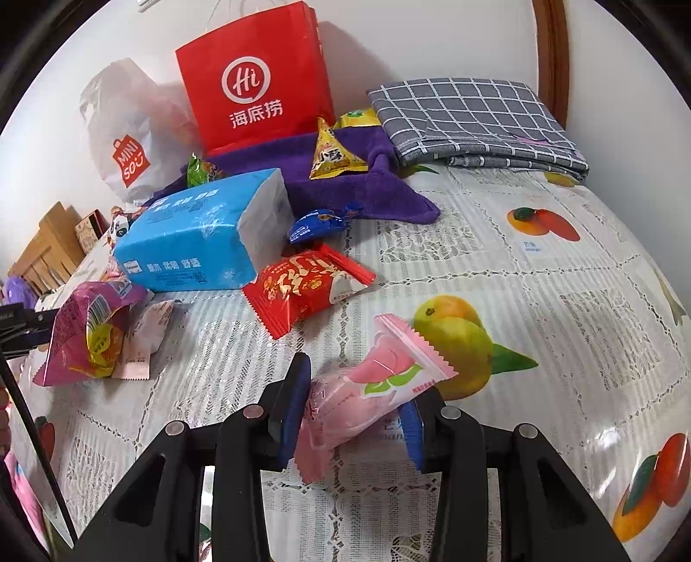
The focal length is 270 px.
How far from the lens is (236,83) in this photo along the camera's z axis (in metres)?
0.290

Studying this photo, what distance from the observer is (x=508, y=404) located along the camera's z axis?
102 millimetres

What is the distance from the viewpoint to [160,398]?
12.6cm

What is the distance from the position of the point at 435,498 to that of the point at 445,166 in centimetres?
32.9

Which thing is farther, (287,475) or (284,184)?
(284,184)

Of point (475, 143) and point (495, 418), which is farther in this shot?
point (475, 143)

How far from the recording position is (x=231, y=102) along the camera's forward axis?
316mm

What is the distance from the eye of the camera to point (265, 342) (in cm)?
15.0

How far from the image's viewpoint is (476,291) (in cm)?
15.4

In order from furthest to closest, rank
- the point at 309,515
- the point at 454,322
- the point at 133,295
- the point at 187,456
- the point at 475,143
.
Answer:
the point at 475,143, the point at 133,295, the point at 454,322, the point at 309,515, the point at 187,456

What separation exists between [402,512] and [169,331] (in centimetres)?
18.9

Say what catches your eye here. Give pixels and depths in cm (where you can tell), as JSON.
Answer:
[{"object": "red paper bag", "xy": [255, 74], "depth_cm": 28.2}, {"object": "pale pink snack packet", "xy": [367, 389], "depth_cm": 9.6}, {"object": "white lace-patterned tabletop", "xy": [497, 268]}]

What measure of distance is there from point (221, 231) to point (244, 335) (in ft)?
0.216

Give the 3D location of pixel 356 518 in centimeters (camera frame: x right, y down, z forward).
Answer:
(0.2, 9.2, 8.0)

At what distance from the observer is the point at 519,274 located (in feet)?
0.518

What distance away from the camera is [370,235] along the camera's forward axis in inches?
8.12

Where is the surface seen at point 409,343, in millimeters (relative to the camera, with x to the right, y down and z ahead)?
(22, 19, 99)

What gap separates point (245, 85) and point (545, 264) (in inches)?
17.85
